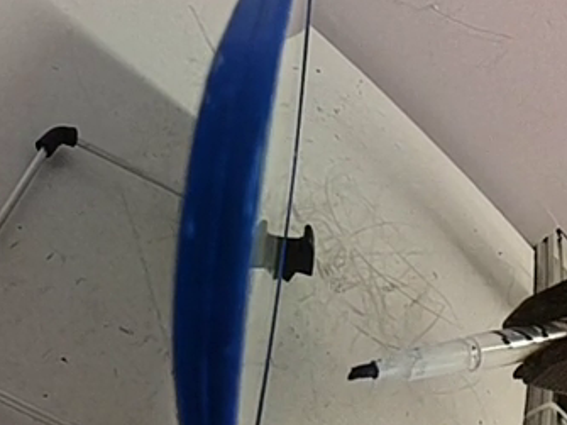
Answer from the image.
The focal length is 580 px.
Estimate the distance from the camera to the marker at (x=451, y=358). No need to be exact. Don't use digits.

fourteen centimetres

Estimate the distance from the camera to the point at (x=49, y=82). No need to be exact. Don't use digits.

thirty-three centimetres

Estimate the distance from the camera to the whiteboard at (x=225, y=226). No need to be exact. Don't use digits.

four centimetres

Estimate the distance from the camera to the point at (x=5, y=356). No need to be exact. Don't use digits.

twenty-one centimetres

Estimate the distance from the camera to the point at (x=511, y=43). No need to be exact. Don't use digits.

sixty-one centimetres

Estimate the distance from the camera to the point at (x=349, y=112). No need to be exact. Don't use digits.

fifty-six centimetres

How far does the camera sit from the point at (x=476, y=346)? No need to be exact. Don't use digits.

fourteen centimetres

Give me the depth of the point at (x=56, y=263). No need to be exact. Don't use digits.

twenty-six centimetres

